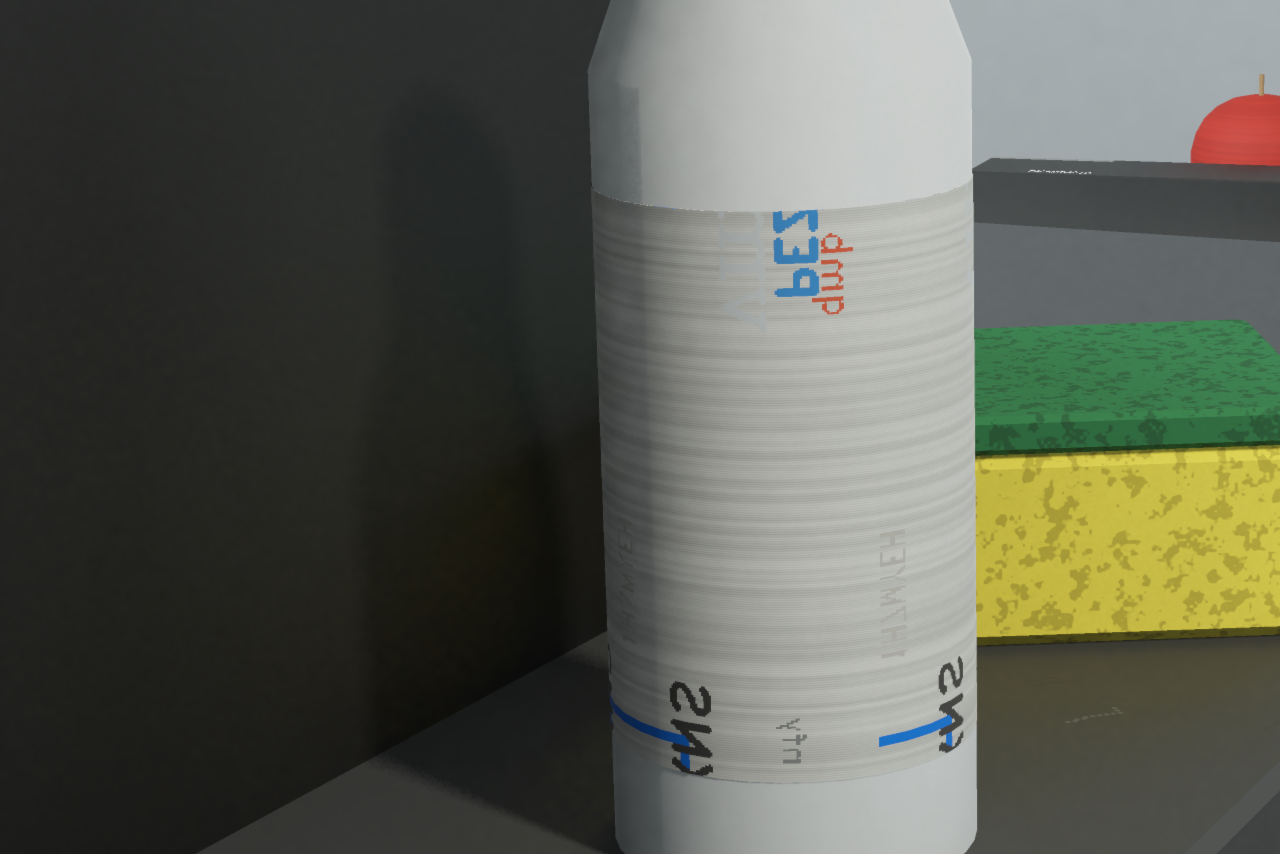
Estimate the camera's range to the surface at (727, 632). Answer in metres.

0.385 metres

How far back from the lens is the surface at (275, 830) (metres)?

0.420 metres

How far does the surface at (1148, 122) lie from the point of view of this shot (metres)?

3.887 metres

